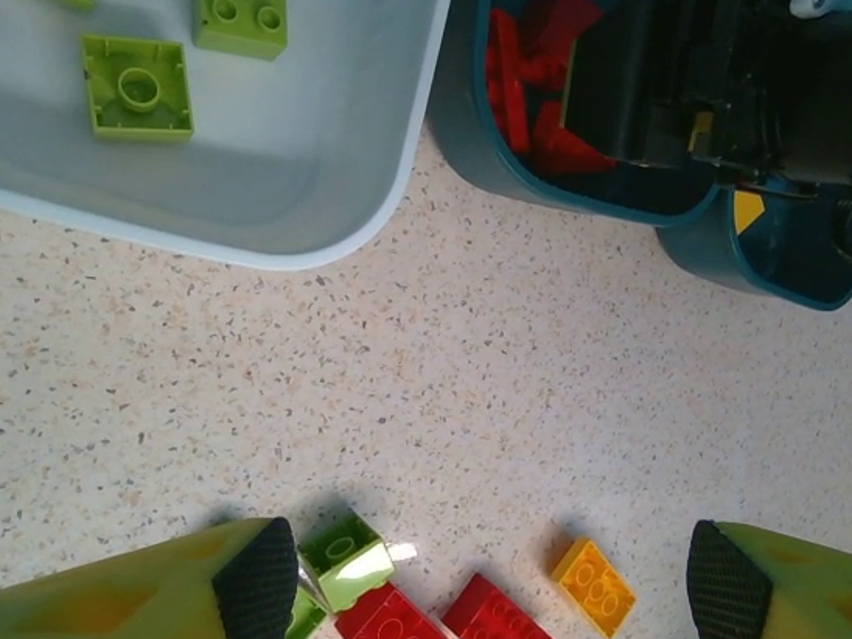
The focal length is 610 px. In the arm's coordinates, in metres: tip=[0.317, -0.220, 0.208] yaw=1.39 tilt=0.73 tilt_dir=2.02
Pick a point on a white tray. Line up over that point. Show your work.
White tray: pixel (291, 173)
Spot straight below the gripper: (221, 384)
Error right in the picture: about 0.030 m
Error up in the picture: about 0.090 m
Picture right, in the arm's axes = (cos(yaw), sin(yaw)) = (cos(1.39), sin(1.39)) = (0.180, 0.984)
Picture up, in the arm's axes = (-sin(yaw), cos(yaw)) = (-0.984, 0.180)
Move = error right * picture right + error up * picture up = 0.030 * (0.180, 0.984) + 0.090 * (-0.984, 0.180) = (-0.083, 0.046) m
Goal = tip + move = (0.317, -0.220) + (-0.083, 0.046) = (0.234, -0.174) m
Distance to move = sqrt((-0.083)^2 + 0.046^2) = 0.095 m
Lined up already (within 0.02 m)? 0.095 >= 0.02, so no
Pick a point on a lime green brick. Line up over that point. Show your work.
Lime green brick: pixel (350, 562)
Spot straight below the gripper: (221, 384)
Error right in the picture: about 0.042 m
Error up in the picture: about -0.077 m
Picture right, in the arm's axes = (cos(yaw), sin(yaw)) = (cos(1.39), sin(1.39)) = (0.180, 0.984)
Picture up, in the arm's axes = (-sin(yaw), cos(yaw)) = (-0.984, 0.180)
Move = error right * picture right + error up * picture up = 0.042 * (0.180, 0.984) + (-0.077) * (-0.984, 0.180) = (0.083, 0.027) m
Goal = tip + move = (0.317, -0.220) + (0.083, 0.027) = (0.400, -0.193) m
Distance to move = sqrt(0.083^2 + 0.027^2) = 0.087 m
Lined up already (within 0.02 m)? 0.087 >= 0.02, so no
